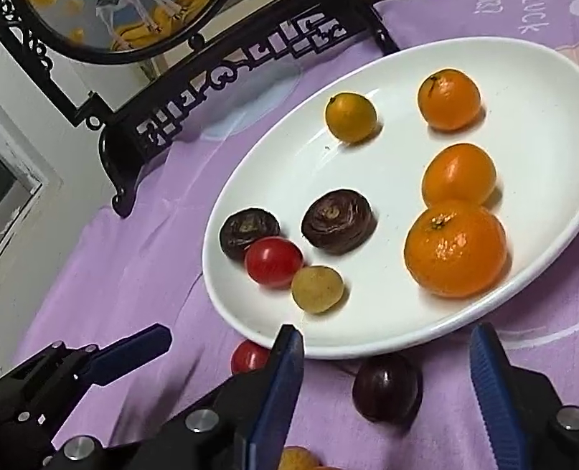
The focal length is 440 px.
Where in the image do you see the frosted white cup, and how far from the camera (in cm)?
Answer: No frosted white cup in this image.
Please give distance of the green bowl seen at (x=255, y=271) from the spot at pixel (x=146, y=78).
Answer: Not found.
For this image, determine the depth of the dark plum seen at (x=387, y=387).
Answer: Approximately 16.5 cm.
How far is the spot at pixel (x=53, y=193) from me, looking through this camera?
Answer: Approximately 128.9 cm.
